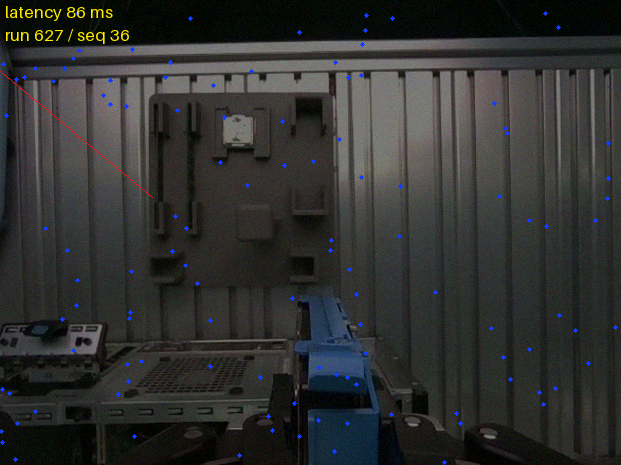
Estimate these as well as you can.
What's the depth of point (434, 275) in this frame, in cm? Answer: 48.5 centimetres
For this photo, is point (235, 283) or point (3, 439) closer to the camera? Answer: Point (3, 439)
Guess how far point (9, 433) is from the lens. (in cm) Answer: 34.1 centimetres
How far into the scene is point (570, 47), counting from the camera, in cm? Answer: 48.4 centimetres
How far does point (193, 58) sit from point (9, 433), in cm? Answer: 41.1 centimetres
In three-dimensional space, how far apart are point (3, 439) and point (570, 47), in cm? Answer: 68.9 centimetres
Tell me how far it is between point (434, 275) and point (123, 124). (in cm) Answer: 40.0 centimetres
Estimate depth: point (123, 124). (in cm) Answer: 47.5 centimetres
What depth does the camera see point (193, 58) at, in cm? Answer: 47.7 centimetres
